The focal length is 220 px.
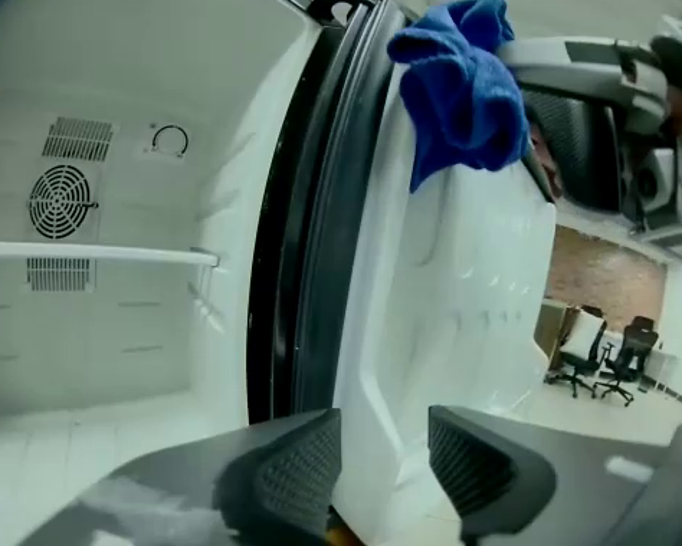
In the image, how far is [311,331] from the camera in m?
0.107

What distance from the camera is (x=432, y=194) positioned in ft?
0.476

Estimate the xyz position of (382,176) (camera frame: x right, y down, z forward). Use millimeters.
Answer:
(20, -51, 109)

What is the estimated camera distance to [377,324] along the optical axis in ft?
0.368

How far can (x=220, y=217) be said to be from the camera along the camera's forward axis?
15.6cm

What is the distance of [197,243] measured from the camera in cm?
21.6

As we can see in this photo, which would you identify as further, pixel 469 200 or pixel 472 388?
pixel 472 388

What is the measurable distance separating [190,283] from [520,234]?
0.404 m

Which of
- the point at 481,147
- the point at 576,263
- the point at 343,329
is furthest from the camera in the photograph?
the point at 576,263

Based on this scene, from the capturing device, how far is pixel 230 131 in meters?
0.176

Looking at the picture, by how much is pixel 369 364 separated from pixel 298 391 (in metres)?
0.042

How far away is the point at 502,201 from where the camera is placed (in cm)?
19.0

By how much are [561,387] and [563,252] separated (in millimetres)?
2189

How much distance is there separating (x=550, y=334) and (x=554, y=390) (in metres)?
0.768

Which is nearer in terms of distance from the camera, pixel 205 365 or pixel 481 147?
pixel 481 147

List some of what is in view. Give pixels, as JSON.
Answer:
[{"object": "cloth", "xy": [465, 84]}]

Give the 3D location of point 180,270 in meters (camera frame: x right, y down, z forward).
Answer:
(-0.214, -0.007, 0.266)

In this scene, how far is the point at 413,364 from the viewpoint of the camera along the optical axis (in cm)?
15.7
